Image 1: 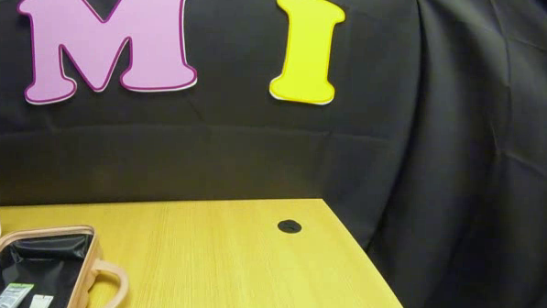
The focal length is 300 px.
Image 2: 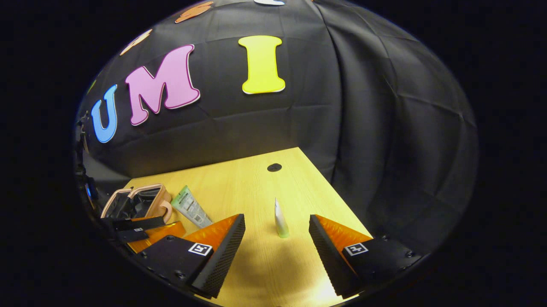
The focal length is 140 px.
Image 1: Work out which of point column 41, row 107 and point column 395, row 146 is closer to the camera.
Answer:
point column 41, row 107
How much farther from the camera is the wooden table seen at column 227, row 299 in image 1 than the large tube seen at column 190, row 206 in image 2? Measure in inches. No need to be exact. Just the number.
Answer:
8
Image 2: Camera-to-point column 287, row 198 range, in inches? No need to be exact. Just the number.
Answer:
14
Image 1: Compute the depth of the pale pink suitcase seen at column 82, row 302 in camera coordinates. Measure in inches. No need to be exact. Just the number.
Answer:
12
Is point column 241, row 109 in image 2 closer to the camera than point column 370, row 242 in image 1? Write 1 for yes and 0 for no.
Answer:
1
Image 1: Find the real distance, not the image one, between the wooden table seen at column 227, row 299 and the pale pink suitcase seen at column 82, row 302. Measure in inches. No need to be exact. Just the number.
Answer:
9
